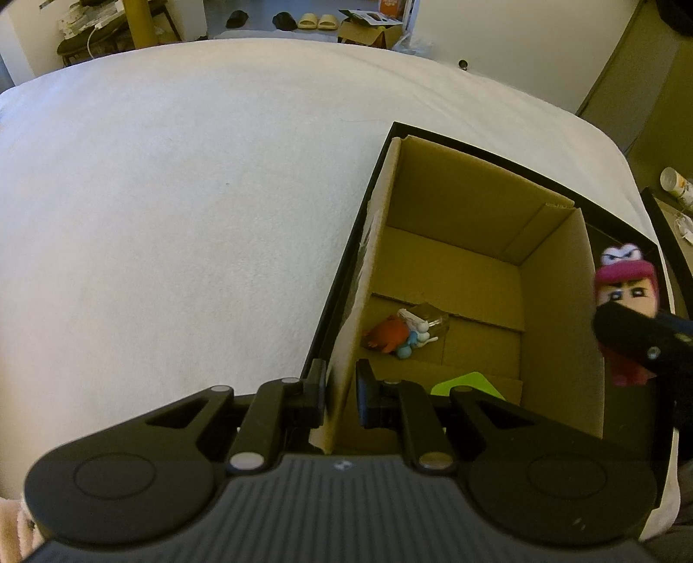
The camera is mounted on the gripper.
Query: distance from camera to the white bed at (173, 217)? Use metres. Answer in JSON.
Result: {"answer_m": 0.27}
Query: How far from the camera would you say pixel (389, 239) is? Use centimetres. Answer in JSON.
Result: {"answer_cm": 26}
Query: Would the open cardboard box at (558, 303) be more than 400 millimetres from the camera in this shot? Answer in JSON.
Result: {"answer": false}
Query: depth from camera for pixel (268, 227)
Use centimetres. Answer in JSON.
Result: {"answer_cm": 27}
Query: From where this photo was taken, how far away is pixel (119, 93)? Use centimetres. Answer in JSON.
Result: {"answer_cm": 37}
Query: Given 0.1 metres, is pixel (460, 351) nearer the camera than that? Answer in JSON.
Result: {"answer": false}
